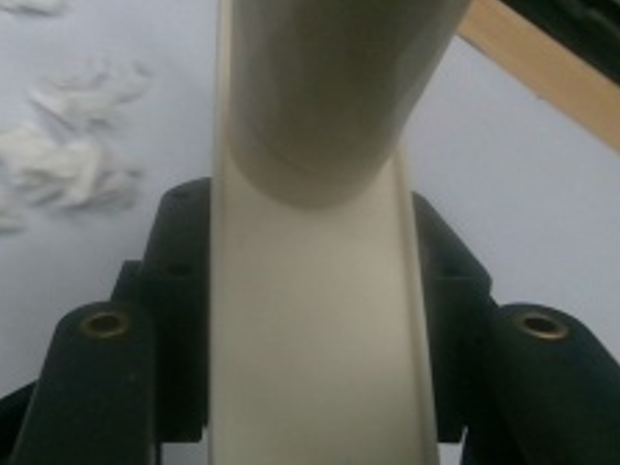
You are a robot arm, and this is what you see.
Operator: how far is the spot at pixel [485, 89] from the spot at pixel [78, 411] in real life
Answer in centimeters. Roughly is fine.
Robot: Looks like 31 centimeters.
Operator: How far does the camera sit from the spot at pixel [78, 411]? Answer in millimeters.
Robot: 57 millimeters or so.
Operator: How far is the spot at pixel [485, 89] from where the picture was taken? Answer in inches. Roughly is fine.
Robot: Close to 13 inches.
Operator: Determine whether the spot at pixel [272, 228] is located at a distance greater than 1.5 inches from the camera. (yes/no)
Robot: Yes.
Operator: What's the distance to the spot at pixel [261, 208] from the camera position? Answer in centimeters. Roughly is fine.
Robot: Maybe 9 centimeters.
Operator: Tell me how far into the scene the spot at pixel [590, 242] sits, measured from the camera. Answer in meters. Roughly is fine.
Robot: It's roughly 0.30 meters from the lens.
